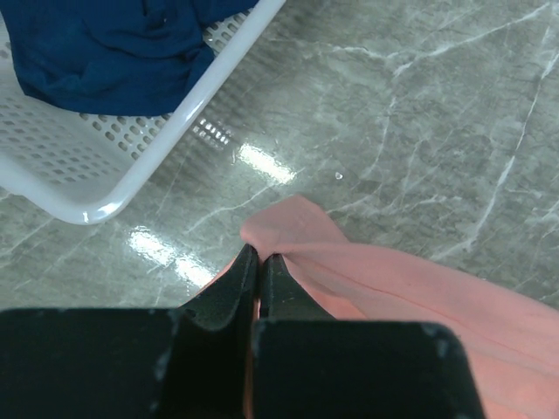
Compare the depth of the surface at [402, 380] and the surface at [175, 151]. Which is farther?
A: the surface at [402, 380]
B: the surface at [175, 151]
B
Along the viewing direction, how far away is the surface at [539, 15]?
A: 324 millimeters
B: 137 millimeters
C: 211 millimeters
A
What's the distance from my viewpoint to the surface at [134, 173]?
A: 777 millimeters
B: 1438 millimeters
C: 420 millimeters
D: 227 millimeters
D
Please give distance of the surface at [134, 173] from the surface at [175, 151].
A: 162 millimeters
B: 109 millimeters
B
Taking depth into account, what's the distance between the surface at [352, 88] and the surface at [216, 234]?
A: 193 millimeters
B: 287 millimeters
A
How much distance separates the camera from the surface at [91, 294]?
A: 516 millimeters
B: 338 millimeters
B
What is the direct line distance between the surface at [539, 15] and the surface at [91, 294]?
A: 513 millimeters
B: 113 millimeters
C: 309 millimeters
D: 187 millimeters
A
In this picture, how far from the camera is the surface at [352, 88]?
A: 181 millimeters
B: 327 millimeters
B
